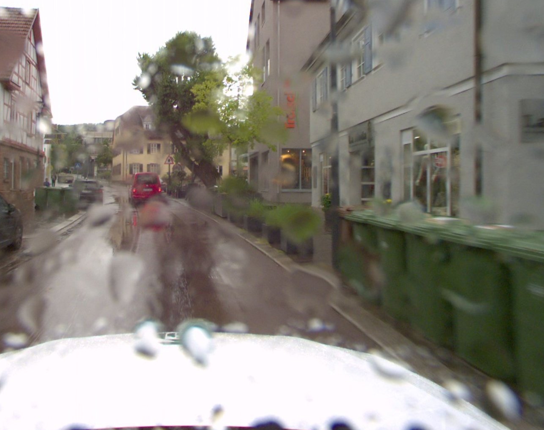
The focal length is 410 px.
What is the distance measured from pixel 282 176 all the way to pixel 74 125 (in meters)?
28.7

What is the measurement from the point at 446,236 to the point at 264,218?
6.29m

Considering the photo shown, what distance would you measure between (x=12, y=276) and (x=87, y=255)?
1887mm

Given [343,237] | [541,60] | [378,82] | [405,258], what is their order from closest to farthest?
[405,258], [343,237], [541,60], [378,82]

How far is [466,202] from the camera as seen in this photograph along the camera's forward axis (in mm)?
8165

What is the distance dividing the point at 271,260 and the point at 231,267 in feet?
3.05

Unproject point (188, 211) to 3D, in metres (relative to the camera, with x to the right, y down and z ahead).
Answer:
(-3.84, -0.14, 18.07)

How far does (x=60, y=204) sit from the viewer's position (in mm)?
16745

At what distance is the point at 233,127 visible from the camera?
15.8m

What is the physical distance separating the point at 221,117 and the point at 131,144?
46.3 metres

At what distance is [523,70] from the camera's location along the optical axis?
7.05 metres

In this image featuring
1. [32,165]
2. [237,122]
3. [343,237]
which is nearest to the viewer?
[343,237]

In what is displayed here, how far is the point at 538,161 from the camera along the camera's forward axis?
7.21 metres

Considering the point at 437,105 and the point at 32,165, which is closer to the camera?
the point at 437,105

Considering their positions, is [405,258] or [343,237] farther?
[343,237]

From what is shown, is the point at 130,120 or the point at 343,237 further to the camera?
the point at 130,120

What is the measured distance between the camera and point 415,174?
398 inches

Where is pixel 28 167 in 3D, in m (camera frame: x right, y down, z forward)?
(-13.98, -2.56, 20.88)

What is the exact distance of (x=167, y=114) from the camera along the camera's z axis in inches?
878

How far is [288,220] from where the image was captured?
27.9 feet

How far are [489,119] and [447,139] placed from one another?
4.06 ft

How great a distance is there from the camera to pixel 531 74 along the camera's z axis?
7.08 metres

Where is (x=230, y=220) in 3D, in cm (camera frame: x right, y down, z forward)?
(-148, 19, 1390)
